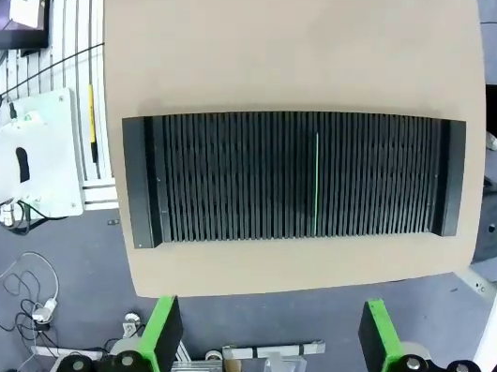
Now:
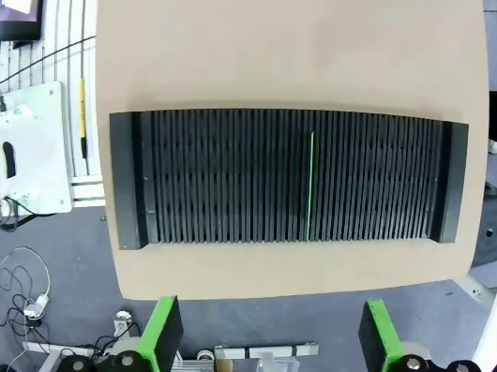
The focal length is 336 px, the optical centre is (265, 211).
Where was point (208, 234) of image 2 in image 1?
[219, 232]
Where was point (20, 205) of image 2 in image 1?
[32, 209]
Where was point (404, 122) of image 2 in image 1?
[404, 121]
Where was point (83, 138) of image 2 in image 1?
[94, 142]
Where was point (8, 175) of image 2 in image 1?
[22, 179]
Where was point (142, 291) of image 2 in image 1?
[155, 290]
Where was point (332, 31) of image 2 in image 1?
[333, 35]
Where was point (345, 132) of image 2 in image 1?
[348, 132]
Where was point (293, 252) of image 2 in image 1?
[301, 248]
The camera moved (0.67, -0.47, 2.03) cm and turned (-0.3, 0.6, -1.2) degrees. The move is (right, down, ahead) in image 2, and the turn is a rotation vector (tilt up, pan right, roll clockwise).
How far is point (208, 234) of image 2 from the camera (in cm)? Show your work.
In image 1: (219, 232)
Lens distortion: small
Corrected for the turn = (219, 232) rotated by (0.3, -0.6, 1.2) degrees = (215, 229)
Parallax in x = 215 - 208 = 7 px, too small to triangulate
Estimated depth: about 44.4 cm
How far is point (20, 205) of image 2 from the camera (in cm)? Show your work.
In image 1: (32, 209)
Lens distortion: too large to triangulate
Estimated depth: about 52.3 cm
